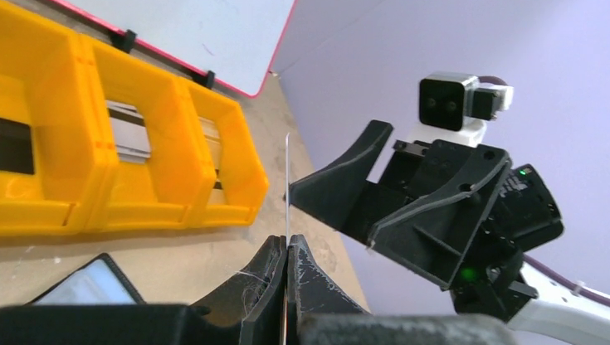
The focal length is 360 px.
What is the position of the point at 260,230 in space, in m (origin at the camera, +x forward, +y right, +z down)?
(0.572, -0.072, 0.094)

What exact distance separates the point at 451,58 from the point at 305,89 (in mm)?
368

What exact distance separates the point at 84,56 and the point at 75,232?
0.157m

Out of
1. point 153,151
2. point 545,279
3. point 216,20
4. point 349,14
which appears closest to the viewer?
point 545,279

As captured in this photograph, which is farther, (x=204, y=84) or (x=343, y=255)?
(x=343, y=255)

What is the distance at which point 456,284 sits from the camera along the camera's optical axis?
32.8cm

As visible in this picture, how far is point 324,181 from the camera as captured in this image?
0.849 ft

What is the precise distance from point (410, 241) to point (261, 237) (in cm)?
38.3

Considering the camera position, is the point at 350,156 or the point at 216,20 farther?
the point at 216,20

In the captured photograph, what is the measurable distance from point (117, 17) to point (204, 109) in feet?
0.513

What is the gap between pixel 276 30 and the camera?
688mm

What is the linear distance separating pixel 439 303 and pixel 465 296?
46.2 centimetres

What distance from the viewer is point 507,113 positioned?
28.06 inches

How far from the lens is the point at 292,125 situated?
920mm

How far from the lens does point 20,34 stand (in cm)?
30.0

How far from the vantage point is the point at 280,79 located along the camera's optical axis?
1.010 metres

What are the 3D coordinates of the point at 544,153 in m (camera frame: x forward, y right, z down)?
(0.672, 0.457, -0.035)

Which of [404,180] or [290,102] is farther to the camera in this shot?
[290,102]

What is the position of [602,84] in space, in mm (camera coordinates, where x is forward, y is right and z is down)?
(639, 538, -159)

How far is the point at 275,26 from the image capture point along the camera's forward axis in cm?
68.2

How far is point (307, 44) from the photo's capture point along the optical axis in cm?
94.1

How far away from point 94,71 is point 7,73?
84 mm

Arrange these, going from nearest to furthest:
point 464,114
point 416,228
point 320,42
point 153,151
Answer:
1. point 416,228
2. point 464,114
3. point 153,151
4. point 320,42
